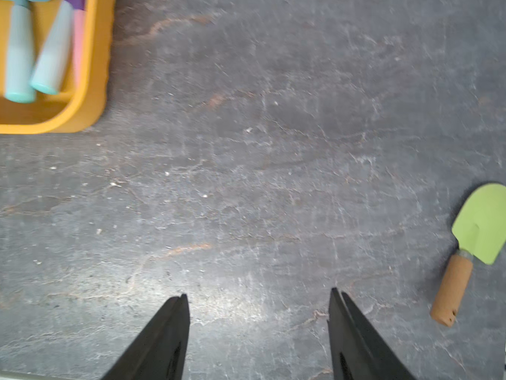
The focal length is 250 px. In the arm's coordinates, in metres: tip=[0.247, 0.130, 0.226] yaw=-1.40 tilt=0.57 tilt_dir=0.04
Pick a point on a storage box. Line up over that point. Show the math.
Storage box: at (95, 85)
Where the gripper would land: (241, 237)
Gap right in the picture ≈ -0.153 m
Gap up in the picture ≈ 0.150 m
Picture right, in the arm's axes = (cos(yaw), sin(yaw)) = (cos(-1.40), sin(-1.40)) = (0.170, -0.985)
Picture up, in the arm's axes = (-sin(yaw), cos(yaw)) = (0.985, 0.170)
Move = gap right · picture right + gap up · picture up = -0.153 · (0.170, -0.985) + 0.150 · (0.985, 0.170) = (0.122, 0.176) m
New position = tip + move = (0.247, 0.130) + (0.122, 0.176) = (0.369, 0.306) m
Distance to move = √(0.122² + 0.176²) = 0.214 m
Already lined up (within 0.02 m)? 0.214 ≥ 0.02, so no
